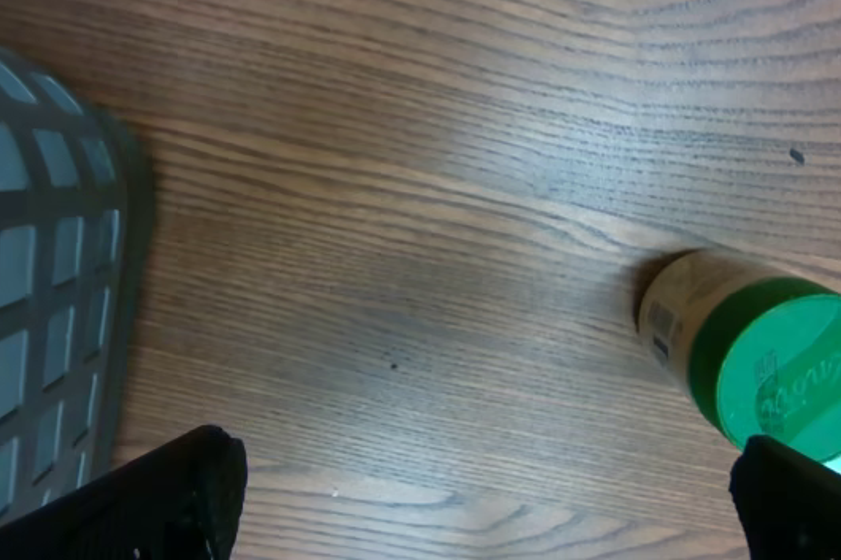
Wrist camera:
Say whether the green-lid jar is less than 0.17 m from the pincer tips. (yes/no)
yes

